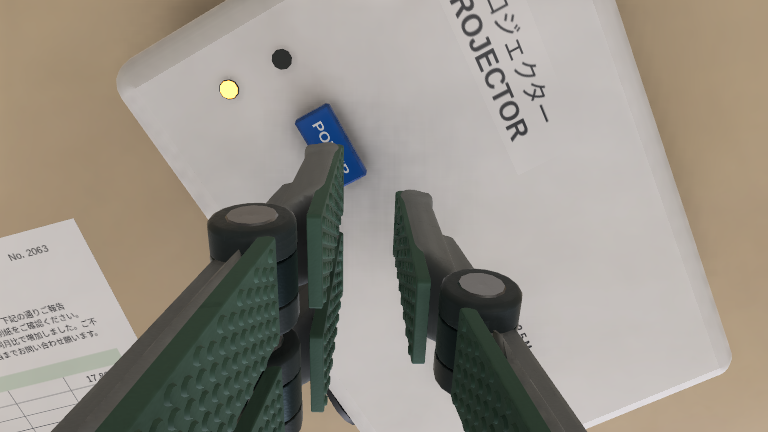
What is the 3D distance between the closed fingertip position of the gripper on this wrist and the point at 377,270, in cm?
6.8

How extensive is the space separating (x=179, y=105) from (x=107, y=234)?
0.504 ft

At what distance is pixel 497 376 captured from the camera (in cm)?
9.7

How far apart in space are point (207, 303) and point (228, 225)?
30 mm

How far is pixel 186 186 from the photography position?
0.229m

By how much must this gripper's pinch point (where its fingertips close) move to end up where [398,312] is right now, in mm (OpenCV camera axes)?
(12, 36, 76)

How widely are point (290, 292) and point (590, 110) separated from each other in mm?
158

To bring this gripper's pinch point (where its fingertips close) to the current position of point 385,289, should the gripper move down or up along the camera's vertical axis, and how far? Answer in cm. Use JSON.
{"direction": "down", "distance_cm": 2.4}

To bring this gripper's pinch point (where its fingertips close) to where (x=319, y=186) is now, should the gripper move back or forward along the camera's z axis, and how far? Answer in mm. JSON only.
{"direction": "back", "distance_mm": 36}

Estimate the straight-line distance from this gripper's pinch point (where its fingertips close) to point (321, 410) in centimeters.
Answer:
5.5

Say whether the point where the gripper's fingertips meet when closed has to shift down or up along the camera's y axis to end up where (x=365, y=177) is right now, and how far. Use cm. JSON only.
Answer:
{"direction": "up", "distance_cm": 2.8}

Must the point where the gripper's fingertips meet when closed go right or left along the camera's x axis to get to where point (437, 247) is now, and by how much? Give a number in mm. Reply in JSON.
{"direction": "right", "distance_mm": 20}

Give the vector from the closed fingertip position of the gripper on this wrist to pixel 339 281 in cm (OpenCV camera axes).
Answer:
(-1.1, 1.3, 1.4)

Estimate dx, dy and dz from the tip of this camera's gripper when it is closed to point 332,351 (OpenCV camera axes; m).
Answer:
(-0.011, 0.031, -0.016)

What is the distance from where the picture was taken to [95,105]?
0.294m

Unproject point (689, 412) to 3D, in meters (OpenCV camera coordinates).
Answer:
(0.231, 0.148, 0.390)

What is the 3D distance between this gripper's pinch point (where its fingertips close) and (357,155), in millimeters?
55

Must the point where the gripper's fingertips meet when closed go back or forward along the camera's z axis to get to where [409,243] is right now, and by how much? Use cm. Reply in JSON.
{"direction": "back", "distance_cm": 2.6}

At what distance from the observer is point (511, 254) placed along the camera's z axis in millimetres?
241

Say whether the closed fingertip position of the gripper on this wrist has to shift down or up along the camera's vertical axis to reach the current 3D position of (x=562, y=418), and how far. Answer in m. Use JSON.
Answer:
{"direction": "down", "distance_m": 0.027}
